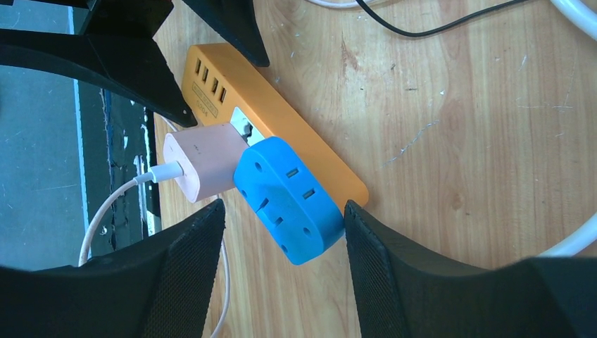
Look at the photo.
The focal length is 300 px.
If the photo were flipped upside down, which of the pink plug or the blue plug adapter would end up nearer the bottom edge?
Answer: the pink plug
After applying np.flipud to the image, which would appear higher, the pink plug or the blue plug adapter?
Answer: the blue plug adapter
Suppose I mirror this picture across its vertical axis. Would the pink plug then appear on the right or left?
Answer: right
